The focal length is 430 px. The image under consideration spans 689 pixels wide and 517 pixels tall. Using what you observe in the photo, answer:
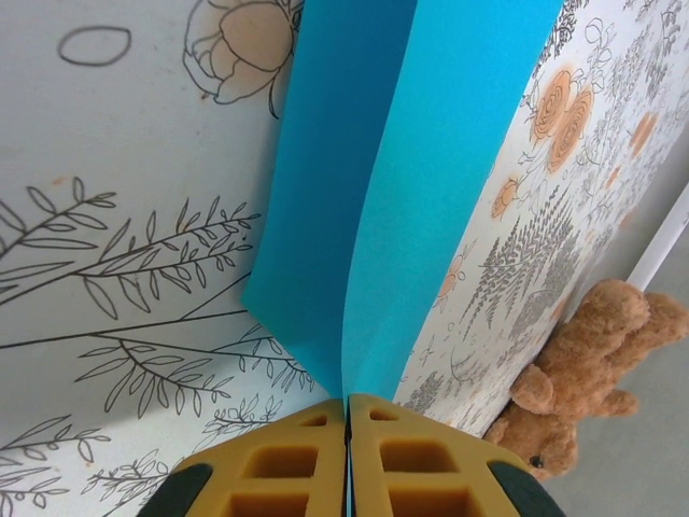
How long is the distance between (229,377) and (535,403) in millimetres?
499

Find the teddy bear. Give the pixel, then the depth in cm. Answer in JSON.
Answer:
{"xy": [581, 367], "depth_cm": 51.6}

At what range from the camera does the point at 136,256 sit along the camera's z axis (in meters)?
0.068

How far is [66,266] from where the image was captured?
0.198ft

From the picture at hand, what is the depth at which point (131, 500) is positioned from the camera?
3.79 inches

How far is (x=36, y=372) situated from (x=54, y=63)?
0.149 ft

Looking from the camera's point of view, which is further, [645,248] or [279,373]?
[645,248]

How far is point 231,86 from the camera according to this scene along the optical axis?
0.215ft

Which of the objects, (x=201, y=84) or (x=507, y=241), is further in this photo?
(x=507, y=241)

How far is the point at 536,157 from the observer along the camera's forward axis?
183 millimetres

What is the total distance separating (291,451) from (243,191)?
0.046 m

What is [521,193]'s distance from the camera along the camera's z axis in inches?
7.49

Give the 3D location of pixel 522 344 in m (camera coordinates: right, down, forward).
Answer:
(0.178, 0.083, 0.412)

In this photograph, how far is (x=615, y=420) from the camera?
0.642m

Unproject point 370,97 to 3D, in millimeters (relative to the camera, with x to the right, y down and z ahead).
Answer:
(5, -24, 63)

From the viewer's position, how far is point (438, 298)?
178 mm

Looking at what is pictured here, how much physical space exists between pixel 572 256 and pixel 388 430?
36.5 centimetres

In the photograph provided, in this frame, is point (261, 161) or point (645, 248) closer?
point (261, 161)
